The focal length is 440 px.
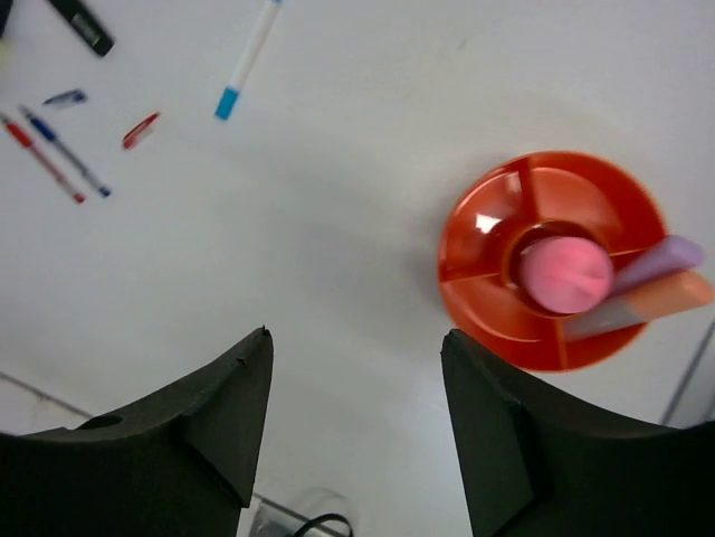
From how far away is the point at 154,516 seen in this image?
2.55 inches

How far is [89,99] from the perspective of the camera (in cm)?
44.6

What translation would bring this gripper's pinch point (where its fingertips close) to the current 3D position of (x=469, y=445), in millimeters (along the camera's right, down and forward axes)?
(30, 23, -36)

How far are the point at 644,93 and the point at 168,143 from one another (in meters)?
0.429

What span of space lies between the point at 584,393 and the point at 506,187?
0.682 ft

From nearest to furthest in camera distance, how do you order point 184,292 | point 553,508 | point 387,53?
point 553,508
point 387,53
point 184,292

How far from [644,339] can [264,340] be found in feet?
1.181

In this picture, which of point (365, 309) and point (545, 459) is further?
point (365, 309)

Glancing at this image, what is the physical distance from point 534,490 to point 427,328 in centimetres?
33.7

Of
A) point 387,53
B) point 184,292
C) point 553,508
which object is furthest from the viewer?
point 184,292

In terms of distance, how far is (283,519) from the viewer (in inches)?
18.01

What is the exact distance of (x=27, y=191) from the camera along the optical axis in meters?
0.474

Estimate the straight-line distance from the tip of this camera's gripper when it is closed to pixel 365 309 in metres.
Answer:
0.268

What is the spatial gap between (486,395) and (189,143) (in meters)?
0.418

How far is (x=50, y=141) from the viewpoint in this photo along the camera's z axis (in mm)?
459

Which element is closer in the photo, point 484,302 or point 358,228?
point 484,302

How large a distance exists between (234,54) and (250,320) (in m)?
0.255

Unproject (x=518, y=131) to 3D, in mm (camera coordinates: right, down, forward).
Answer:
(130, -121, 371)

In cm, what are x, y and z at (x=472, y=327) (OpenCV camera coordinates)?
(8.0, 4.0, 33.3)

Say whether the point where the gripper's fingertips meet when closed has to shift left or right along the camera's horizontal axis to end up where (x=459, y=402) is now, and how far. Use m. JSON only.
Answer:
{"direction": "right", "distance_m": 0.029}

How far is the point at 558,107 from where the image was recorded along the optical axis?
36.3cm

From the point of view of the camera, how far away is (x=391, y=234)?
403mm

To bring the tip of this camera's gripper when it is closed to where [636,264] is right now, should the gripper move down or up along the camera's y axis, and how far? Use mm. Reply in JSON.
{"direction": "up", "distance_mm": 27}

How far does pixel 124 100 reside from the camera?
17.26 inches

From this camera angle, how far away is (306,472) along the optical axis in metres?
0.450

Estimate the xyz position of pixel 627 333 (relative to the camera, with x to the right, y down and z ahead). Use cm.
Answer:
(17.4, 4.0, 29.0)

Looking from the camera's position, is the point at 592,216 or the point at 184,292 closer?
the point at 592,216
